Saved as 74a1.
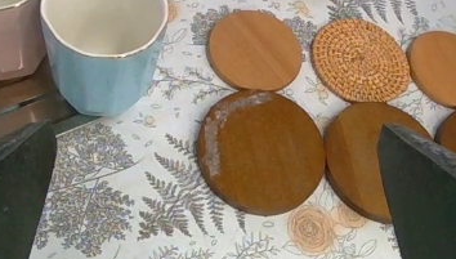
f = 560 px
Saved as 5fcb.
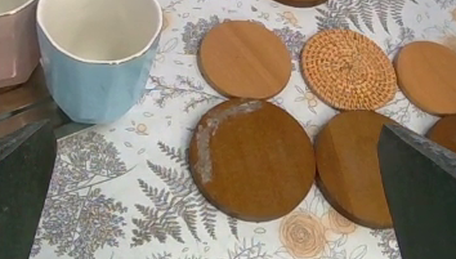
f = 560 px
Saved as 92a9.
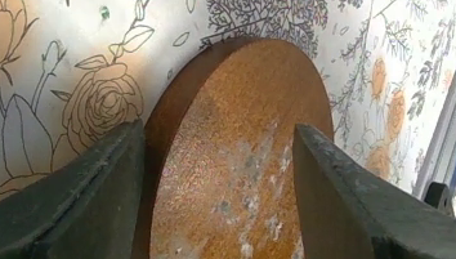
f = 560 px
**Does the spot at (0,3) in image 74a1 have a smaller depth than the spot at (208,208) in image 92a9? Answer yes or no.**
No.

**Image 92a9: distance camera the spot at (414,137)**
Approx. 14.0 inches.

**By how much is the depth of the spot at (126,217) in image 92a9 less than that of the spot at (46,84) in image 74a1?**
12.9 inches.

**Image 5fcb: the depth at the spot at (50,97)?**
Approx. 18.1 inches.

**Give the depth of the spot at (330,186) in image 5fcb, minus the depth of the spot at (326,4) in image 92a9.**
9.5 inches.

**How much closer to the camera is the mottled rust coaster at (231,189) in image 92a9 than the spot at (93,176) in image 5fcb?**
10.4 inches.

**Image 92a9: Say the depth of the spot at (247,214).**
Approx. 7.5 inches.

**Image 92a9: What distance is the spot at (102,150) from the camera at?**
Approx. 4.7 inches.

